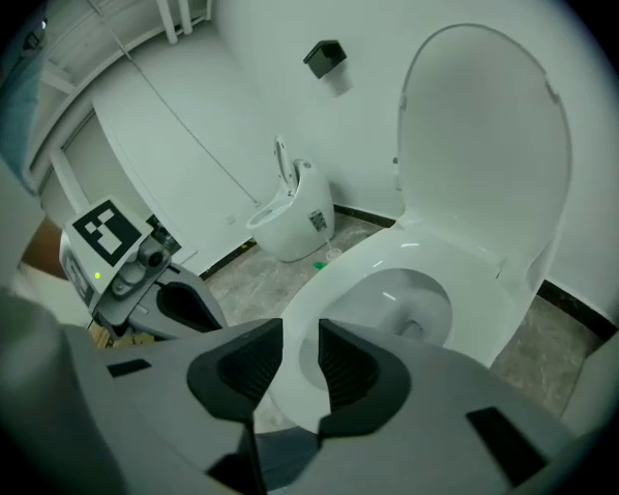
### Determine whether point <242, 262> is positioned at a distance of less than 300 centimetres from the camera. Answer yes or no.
Yes.

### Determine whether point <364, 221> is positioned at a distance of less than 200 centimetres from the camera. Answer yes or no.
Yes.

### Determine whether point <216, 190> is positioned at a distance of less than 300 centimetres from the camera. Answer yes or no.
Yes.

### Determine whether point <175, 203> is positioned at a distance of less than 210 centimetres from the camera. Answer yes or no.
Yes.

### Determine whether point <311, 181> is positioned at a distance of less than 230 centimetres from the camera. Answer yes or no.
Yes.

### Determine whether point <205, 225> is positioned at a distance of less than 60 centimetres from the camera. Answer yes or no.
No.

